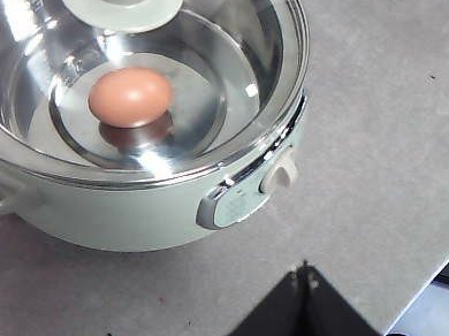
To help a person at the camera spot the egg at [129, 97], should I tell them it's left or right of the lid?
right

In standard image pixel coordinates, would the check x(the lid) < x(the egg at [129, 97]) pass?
yes

